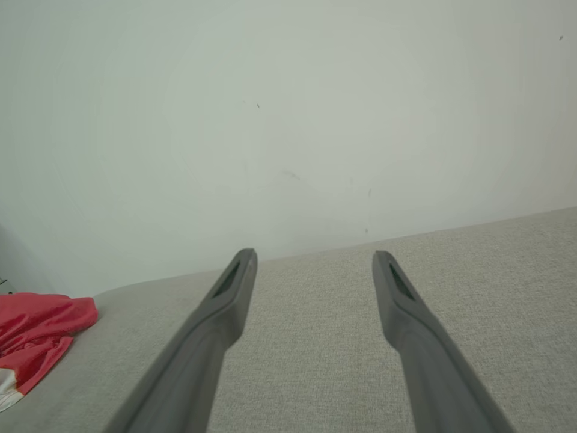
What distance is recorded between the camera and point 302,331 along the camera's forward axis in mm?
291

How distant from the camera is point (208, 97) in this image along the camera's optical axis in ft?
2.15

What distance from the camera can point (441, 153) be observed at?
1.872ft

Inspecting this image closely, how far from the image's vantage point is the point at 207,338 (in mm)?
75

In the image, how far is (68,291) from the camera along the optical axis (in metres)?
1.10

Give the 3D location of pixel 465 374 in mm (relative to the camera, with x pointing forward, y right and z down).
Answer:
(61, 39, 35)

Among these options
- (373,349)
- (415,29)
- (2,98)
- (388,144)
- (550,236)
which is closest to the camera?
(373,349)

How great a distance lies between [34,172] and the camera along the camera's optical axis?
0.88 meters

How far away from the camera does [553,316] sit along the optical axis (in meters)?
0.21

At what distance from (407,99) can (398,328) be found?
22.42 inches

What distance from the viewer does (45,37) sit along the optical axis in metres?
0.69

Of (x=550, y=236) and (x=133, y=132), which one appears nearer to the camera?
(x=550, y=236)

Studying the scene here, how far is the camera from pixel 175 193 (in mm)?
786

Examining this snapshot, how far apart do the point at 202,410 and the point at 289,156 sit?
62.0 centimetres

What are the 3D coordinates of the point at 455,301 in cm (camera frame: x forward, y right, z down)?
(25.8, 15.4, 7.9)

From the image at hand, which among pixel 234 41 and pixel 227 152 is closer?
pixel 234 41

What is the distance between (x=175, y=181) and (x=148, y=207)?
12.7 cm

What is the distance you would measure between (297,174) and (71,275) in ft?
2.93

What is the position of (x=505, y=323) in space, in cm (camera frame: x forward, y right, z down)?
(21.9, 17.4, 8.6)

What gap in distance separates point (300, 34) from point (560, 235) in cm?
53.0

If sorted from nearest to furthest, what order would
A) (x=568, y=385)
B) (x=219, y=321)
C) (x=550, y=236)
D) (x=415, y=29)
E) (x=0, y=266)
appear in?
(x=219, y=321)
(x=568, y=385)
(x=550, y=236)
(x=415, y=29)
(x=0, y=266)

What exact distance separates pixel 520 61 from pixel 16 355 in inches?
34.59

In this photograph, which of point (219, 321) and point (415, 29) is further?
point (415, 29)
